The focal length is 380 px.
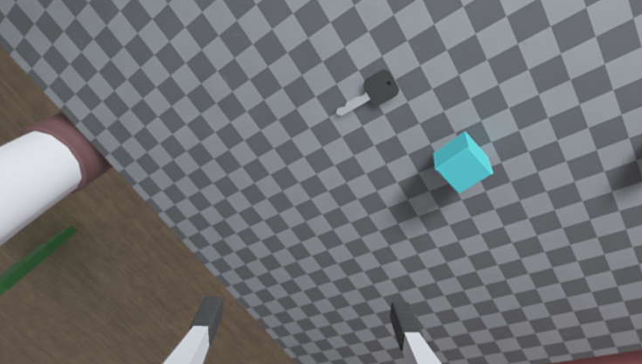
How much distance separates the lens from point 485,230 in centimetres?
39.1

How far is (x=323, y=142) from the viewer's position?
1.236 ft

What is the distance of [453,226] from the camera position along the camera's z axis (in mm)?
396

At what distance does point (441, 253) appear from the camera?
0.417m

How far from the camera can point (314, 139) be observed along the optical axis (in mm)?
377

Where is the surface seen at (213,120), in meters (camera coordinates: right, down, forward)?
(-0.111, -0.063, 0.389)

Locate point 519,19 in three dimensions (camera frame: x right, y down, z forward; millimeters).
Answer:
(148, -121, 293)

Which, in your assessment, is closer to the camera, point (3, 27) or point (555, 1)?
point (555, 1)

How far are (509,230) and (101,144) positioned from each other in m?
0.458

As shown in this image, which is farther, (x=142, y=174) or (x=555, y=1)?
(x=142, y=174)

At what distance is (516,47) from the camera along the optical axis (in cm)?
30.2

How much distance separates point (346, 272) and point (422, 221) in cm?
11.8

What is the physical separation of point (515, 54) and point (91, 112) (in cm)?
42.3

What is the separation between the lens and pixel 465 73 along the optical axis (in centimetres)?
31.9

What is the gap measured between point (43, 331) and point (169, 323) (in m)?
0.921

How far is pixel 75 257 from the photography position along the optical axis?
1658 millimetres
